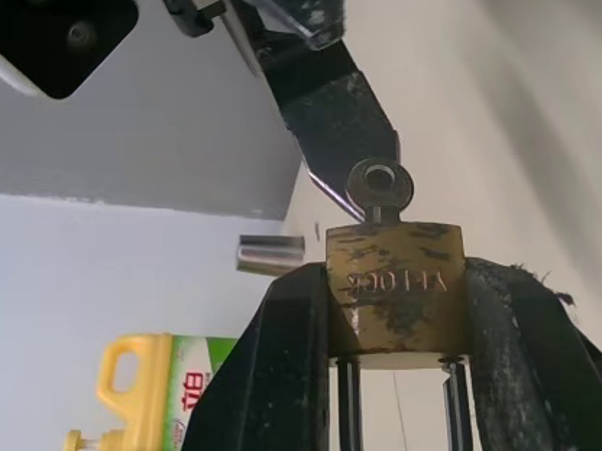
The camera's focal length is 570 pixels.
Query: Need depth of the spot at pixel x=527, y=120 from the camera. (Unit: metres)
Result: 0.233 metres.
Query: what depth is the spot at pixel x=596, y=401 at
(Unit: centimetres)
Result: Depth: 6.1 centimetres.
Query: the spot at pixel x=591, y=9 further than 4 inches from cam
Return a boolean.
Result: True
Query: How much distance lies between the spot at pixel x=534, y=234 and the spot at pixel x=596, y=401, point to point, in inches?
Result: It's about 6.7 inches.
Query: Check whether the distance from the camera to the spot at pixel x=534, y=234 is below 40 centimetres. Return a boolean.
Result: True
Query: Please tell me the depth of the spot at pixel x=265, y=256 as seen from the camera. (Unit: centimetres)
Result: Around 61.4 centimetres.
